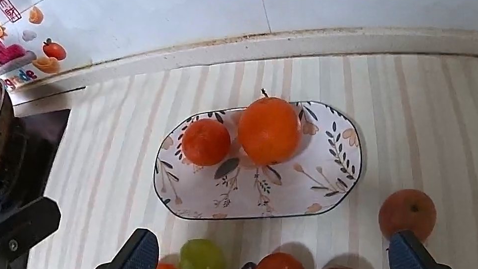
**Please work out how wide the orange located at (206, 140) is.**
Close to 64 millimetres.

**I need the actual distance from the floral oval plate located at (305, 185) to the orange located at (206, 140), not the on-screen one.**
My estimate is 135 millimetres.

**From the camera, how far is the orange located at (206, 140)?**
377 millimetres or so.

